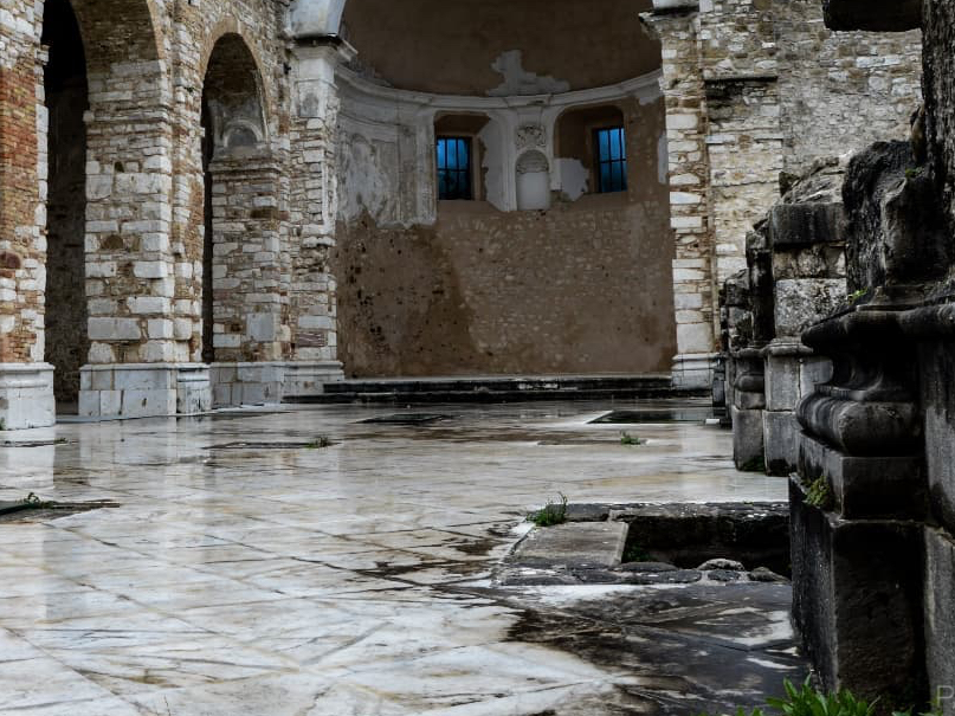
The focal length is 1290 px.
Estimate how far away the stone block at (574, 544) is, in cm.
368.0
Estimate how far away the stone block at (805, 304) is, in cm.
522.7
